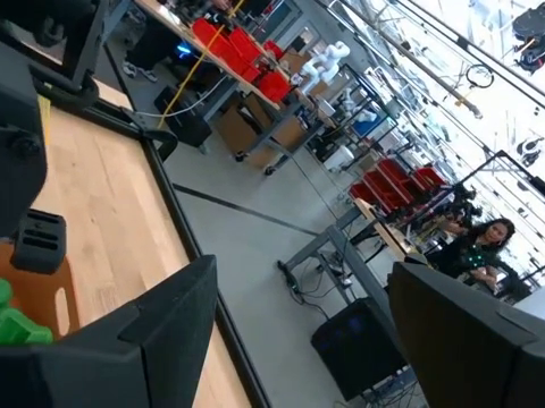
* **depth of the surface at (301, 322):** 2.61m
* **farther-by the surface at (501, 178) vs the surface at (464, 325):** 3.49m
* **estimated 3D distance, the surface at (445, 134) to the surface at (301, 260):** 2.57m
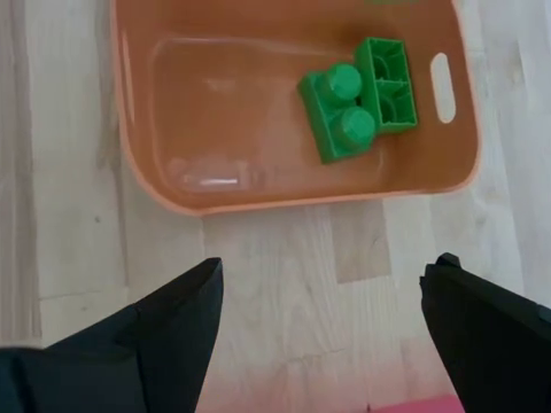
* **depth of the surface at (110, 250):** 0.22m
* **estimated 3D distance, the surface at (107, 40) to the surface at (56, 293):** 0.16m
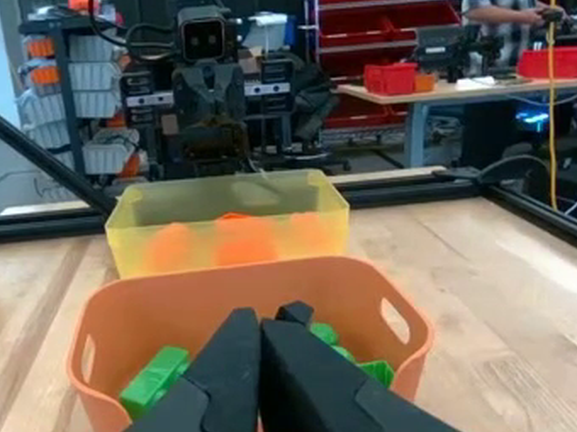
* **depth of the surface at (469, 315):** 0.49m
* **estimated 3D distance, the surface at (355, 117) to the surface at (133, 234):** 3.55m
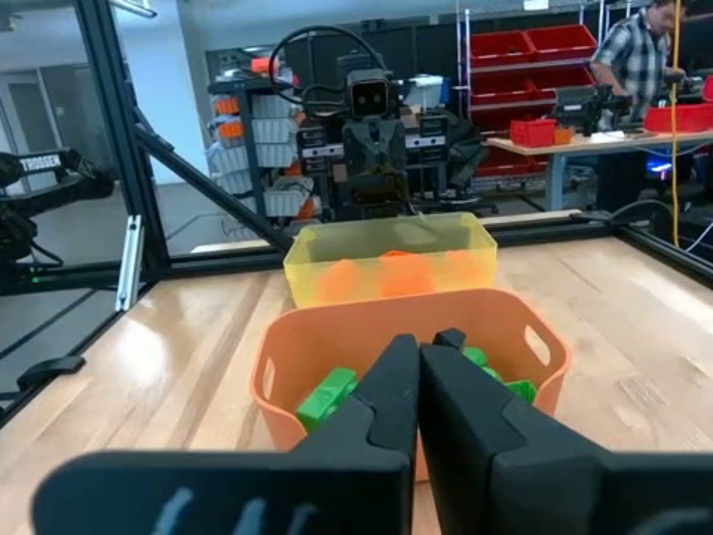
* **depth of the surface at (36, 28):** 3.88m
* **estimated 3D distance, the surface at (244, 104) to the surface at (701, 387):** 2.74m
